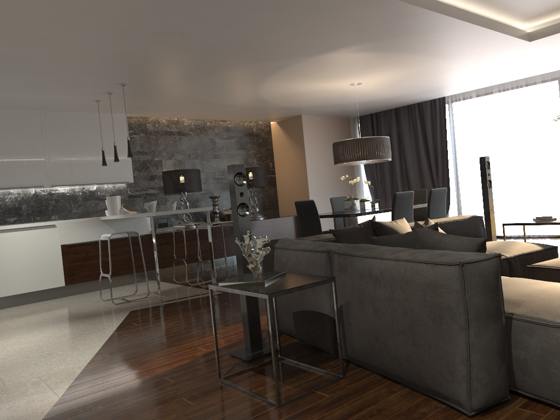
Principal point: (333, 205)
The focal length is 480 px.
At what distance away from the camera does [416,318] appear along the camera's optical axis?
7.35ft

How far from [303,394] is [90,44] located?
11.5 ft

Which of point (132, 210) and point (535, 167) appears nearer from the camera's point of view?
point (132, 210)

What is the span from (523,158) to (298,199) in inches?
157

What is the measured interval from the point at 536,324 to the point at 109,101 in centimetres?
600

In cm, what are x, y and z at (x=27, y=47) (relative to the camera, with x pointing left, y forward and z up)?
(260, 409, 134)

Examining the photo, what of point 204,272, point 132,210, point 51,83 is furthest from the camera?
point 204,272

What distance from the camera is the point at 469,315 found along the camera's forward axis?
80.7 inches

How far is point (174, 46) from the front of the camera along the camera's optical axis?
14.5 ft

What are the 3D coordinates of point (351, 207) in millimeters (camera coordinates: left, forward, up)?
(-246, 6405, -31)

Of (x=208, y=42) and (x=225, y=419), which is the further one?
(x=208, y=42)

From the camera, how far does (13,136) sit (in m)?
6.24

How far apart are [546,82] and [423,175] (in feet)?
8.45

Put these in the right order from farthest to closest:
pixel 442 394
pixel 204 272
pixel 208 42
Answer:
1. pixel 204 272
2. pixel 208 42
3. pixel 442 394

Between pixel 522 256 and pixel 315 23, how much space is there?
103 inches

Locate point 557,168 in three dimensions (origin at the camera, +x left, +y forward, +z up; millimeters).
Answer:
(-3512, 7520, 579)

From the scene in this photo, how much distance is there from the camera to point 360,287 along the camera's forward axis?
262 centimetres

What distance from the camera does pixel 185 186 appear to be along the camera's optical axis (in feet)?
24.7

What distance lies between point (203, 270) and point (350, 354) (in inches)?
206

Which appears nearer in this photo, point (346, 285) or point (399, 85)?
point (346, 285)

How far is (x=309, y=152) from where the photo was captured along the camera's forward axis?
8795 millimetres

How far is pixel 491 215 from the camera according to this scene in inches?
205

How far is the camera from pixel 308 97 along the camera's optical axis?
726 cm
